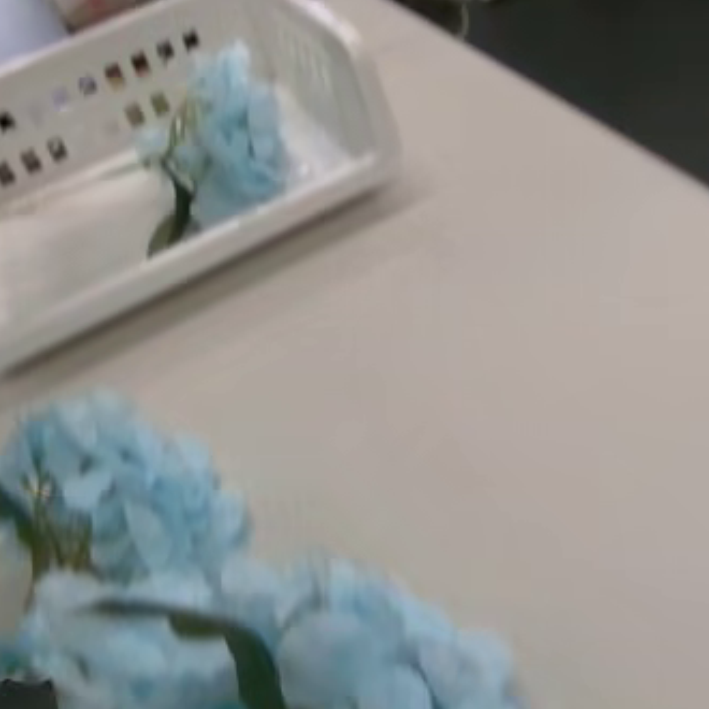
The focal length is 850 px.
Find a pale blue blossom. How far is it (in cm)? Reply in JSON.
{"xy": [99, 486], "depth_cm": 40.9}
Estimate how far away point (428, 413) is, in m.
0.486
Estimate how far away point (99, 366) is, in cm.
57.9
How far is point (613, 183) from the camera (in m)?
0.605
